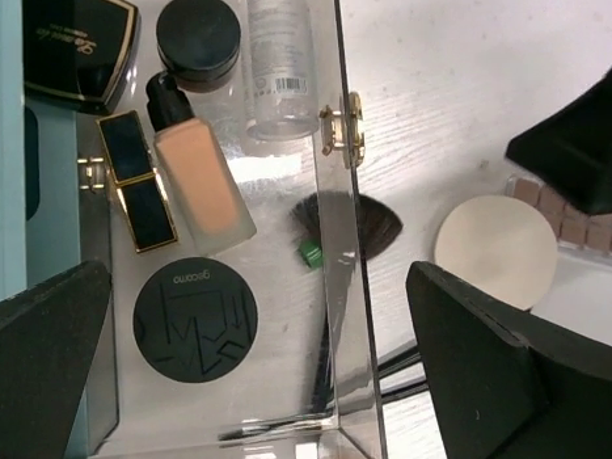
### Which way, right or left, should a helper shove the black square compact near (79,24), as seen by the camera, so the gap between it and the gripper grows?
left

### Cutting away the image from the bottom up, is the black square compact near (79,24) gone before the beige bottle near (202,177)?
no

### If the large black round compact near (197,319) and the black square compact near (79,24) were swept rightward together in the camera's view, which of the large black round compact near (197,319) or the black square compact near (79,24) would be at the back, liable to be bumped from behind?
the black square compact

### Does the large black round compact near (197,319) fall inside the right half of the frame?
no

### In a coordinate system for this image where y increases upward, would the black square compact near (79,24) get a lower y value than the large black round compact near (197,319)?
no

